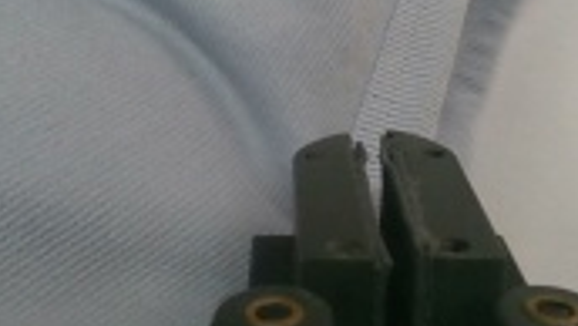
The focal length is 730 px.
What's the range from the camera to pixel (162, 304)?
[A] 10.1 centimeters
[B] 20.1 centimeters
[A]
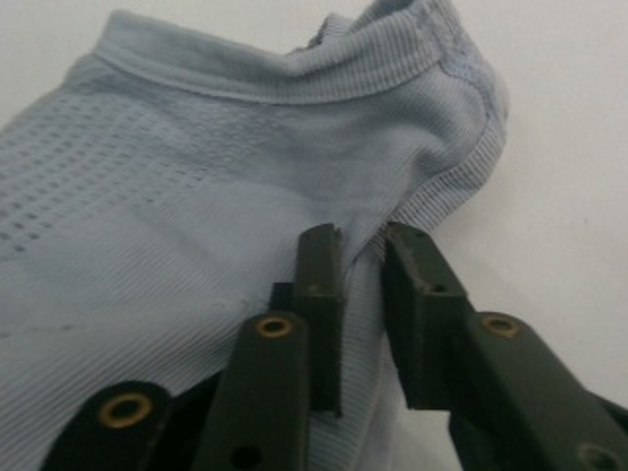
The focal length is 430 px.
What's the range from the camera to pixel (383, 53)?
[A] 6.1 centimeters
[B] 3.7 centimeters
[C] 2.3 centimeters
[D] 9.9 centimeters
[D]
